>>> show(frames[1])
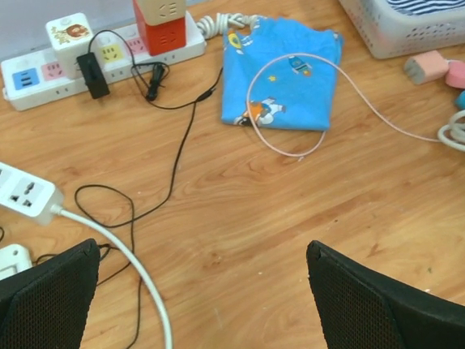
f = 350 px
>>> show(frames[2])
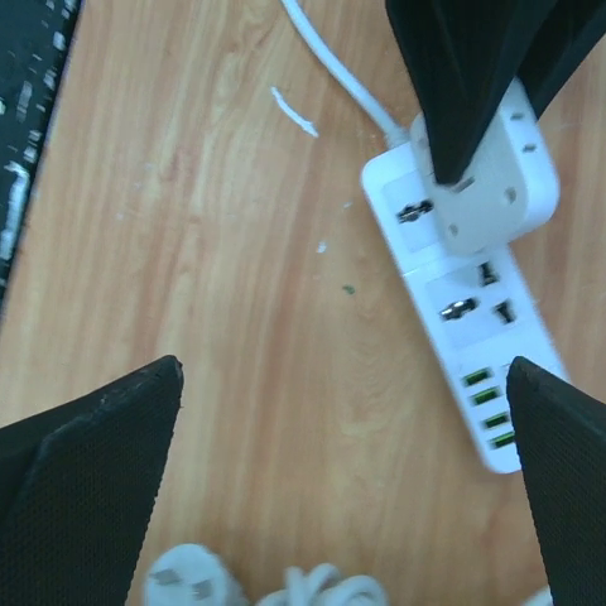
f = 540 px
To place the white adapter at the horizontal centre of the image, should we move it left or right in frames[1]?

Right

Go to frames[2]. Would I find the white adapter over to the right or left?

Right

